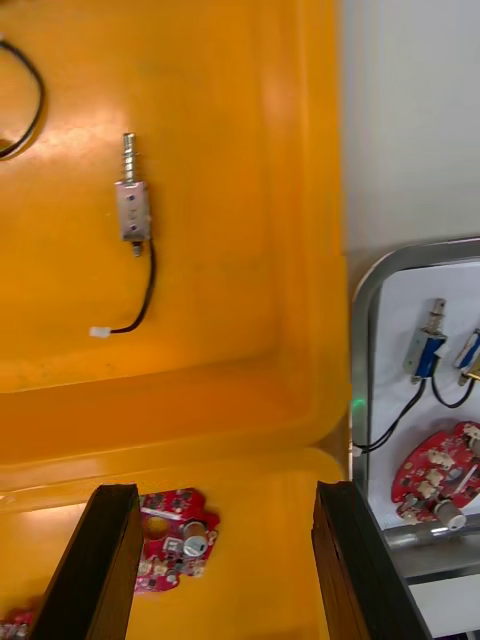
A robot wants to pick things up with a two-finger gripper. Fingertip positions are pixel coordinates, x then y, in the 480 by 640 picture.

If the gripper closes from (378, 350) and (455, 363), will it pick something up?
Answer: Yes

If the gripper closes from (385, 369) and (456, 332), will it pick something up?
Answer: Yes

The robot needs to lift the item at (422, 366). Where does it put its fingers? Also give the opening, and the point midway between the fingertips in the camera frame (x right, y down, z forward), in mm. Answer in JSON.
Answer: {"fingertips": [[400, 331], [450, 338]], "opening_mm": 36, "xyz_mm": [128, 16, 255]}

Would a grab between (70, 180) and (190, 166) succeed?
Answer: Yes

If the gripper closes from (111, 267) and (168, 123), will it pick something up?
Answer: Yes

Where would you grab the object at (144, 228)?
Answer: [[97, 188], [169, 187]]

